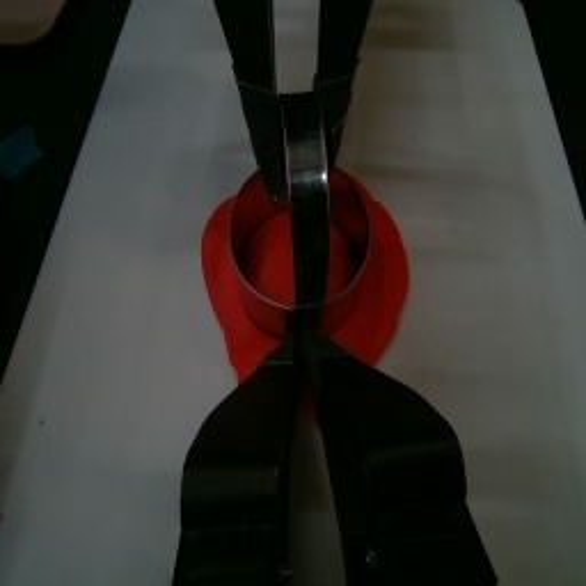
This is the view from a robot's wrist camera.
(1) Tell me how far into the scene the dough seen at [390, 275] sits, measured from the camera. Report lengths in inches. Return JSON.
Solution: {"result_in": 6.0}
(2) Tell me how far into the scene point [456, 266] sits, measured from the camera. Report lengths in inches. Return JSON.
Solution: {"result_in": 6.3}
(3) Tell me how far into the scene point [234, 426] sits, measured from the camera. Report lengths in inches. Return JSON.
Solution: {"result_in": 3.2}
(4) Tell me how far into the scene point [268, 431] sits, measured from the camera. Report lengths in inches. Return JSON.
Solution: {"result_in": 3.2}
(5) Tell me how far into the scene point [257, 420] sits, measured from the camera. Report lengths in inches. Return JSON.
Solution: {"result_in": 3.3}
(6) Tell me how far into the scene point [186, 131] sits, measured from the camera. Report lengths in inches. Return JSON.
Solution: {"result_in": 7.3}
